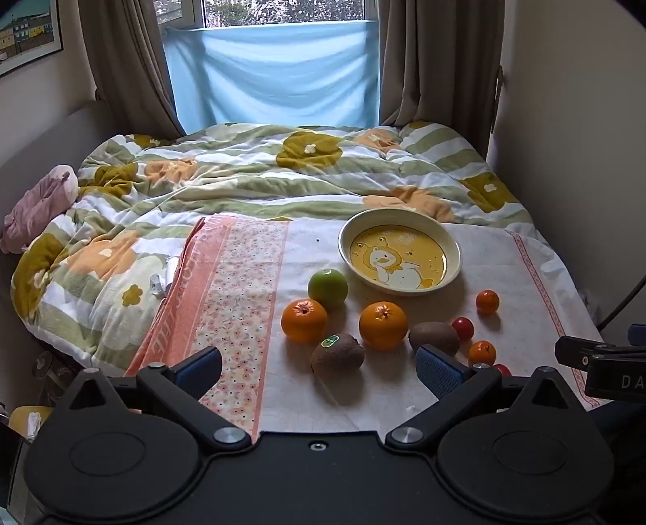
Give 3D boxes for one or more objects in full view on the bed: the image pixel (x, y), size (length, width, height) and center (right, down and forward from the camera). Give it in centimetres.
brown kiwi: [341, 352], [5.8, 4.1, 3.9], [1.5, 11.1, 33.5] cm
orange fruit: [383, 325], [5.4, 5.1, 4.6], [7.3, 8.2, 35.8] cm
orange fruit: [303, 321], [5.2, 5.0, 4.2], [-2.2, 7.7, 36.8] cm
cherry tomato: [464, 328], [2.8, 2.3, 2.3], [18.5, 9.0, 36.4] cm
cherry tomato: [487, 301], [3.2, 2.9, 2.9], [23.8, 5.8, 39.0] cm

